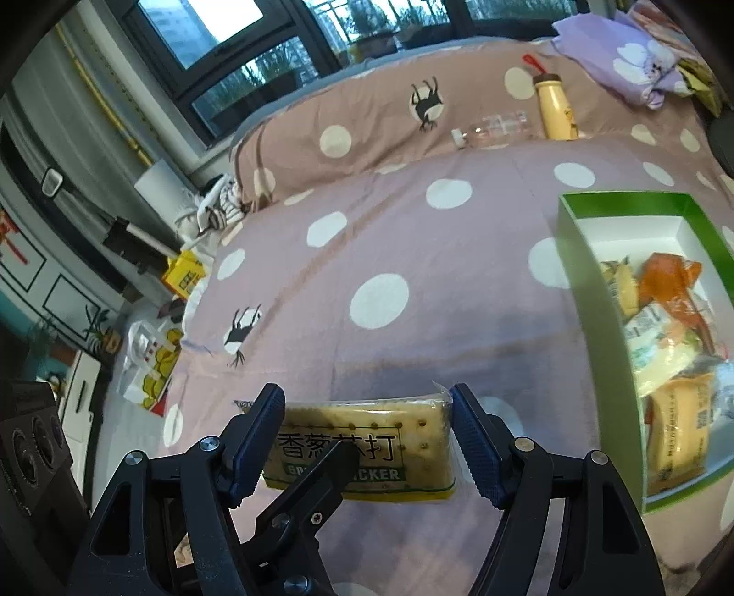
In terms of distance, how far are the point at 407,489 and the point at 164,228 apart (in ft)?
4.842

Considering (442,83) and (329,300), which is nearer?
(329,300)

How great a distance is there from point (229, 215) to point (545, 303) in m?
0.658

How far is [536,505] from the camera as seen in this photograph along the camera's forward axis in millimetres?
47

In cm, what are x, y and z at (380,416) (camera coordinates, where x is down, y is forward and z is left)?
(4.1, 10.6, -0.6)

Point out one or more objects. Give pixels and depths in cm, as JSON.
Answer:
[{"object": "spotted bedspread", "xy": [381, 239], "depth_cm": 36.3}, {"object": "yellow bottle", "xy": [555, 110], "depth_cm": 32.7}, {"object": "green box", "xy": [592, 294], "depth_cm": 17.1}]

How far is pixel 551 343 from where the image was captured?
20.7 centimetres

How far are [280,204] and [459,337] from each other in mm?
471

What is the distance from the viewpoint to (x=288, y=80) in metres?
0.859

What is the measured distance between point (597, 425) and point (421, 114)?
554 millimetres

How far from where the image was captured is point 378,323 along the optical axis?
0.293m

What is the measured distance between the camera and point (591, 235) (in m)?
0.227

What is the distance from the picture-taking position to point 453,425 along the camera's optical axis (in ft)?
0.338

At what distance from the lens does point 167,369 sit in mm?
705

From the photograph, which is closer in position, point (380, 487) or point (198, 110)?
point (380, 487)

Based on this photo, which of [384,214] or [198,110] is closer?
[384,214]

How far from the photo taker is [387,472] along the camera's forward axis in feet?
0.353

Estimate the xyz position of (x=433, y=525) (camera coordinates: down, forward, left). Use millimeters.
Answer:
(159, 164, -51)
